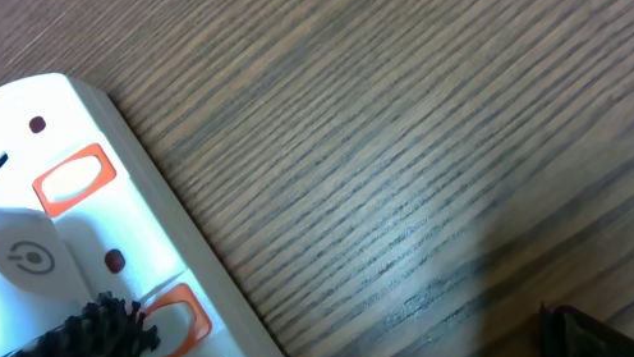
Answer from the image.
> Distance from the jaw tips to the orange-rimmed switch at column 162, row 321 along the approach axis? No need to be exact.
The orange-rimmed switch at column 162, row 321 is 1 centimeter ahead.
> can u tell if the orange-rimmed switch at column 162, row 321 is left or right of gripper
Left, I think.
